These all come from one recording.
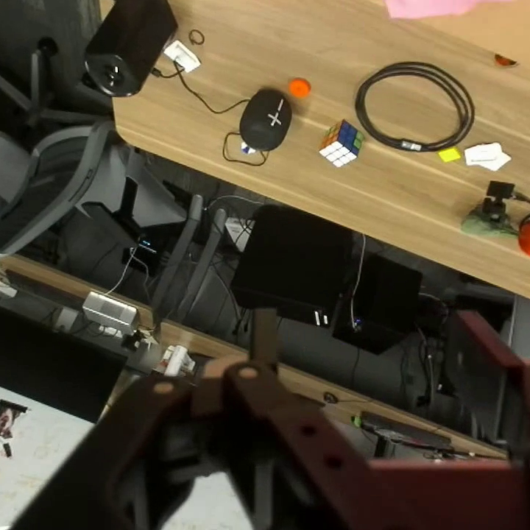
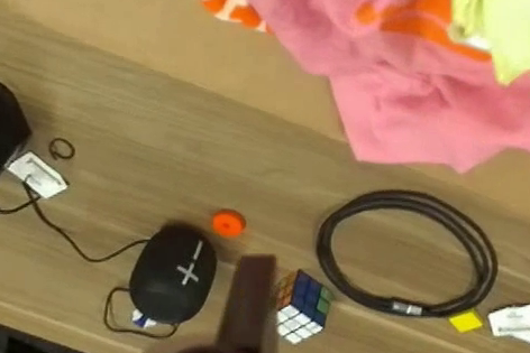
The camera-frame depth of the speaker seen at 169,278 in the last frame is 96.6 centimeters.
